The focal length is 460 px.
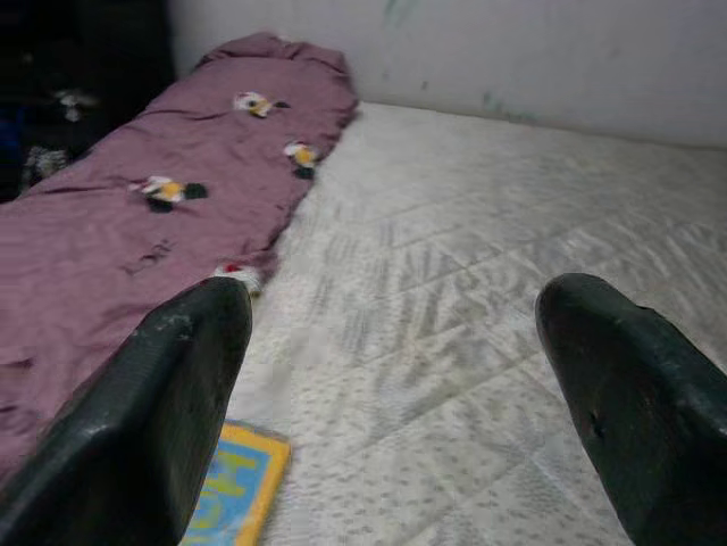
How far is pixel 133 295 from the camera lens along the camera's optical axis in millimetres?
606

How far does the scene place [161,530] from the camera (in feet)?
0.216

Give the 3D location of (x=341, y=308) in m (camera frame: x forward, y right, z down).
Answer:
(0.655, -0.033, 0.049)

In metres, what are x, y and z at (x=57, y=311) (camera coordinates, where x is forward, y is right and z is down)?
(0.573, -0.381, 0.045)

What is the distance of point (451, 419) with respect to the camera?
52.2 centimetres

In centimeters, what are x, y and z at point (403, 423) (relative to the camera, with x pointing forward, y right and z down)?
(51.2, 4.3, 16.5)

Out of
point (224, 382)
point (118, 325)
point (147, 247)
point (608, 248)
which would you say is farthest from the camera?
point (608, 248)

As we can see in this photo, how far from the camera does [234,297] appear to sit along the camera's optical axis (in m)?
0.093

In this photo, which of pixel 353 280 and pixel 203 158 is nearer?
pixel 353 280

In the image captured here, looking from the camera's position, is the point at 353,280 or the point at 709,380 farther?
the point at 353,280

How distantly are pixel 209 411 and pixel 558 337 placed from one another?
0.069 meters

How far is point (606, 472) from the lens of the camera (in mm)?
77

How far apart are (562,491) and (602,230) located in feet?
1.926

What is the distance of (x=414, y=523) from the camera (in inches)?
16.85

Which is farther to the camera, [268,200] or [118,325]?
[268,200]

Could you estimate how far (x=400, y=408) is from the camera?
52.7cm

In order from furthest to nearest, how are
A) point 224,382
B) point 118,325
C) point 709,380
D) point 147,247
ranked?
point 147,247
point 118,325
point 224,382
point 709,380

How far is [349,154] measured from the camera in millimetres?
1078

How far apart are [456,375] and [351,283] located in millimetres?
216

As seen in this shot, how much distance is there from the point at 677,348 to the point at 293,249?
0.717 meters

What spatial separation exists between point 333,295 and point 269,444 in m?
0.257

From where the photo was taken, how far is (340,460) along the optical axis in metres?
0.474
